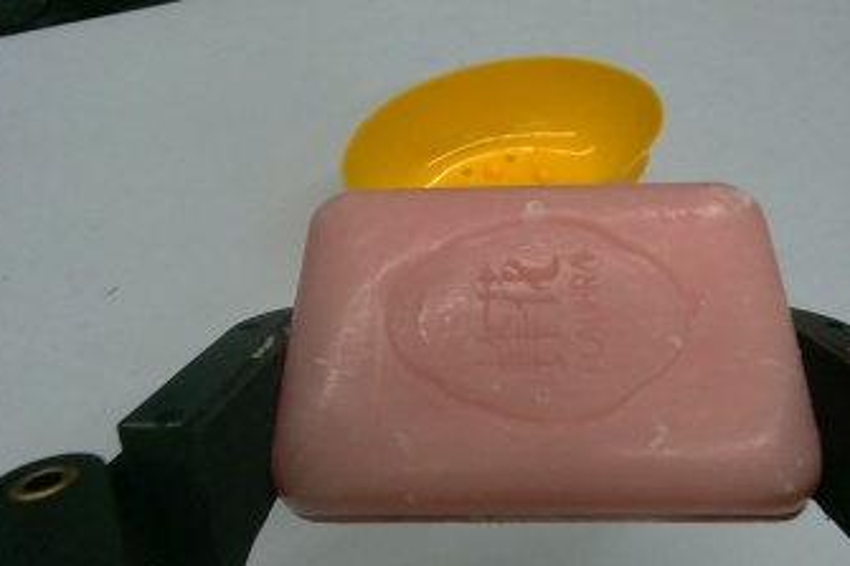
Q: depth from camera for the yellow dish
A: 9.5 inches
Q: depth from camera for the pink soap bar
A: 2.8 inches
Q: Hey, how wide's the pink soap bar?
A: 1.8 inches
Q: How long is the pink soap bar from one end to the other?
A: 2.8 inches
